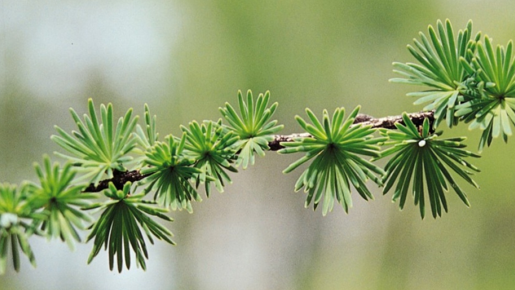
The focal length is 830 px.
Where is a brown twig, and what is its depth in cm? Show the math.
Position in the image: (359, 119)
Opposite edges: (269, 142), (433, 112)
Span in pixels = √((433 - 269)² + (142 - 112)²) = 167 px
True span ≈ 4.1 cm
Depth = focal length × true span / span in pixels = 830 × 4.1 / 167 = 20.4 cm
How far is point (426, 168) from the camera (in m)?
0.214
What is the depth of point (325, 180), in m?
0.209
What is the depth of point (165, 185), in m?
0.204
